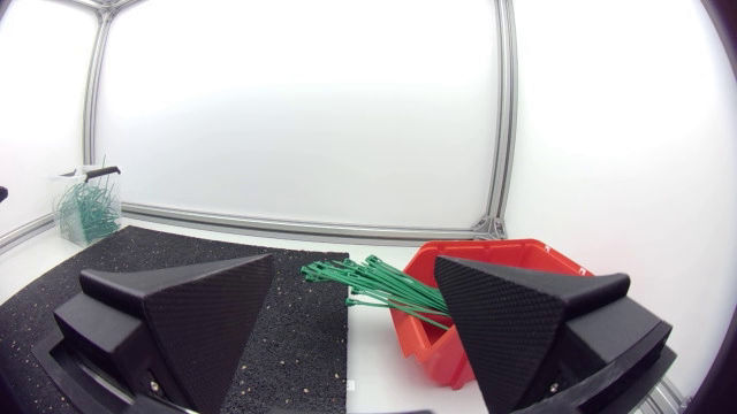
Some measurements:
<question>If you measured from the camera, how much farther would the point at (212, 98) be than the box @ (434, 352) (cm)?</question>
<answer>37.6</answer>
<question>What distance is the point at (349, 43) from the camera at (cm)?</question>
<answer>55.0</answer>
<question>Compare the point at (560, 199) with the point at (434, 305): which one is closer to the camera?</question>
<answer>point at (434, 305)</answer>
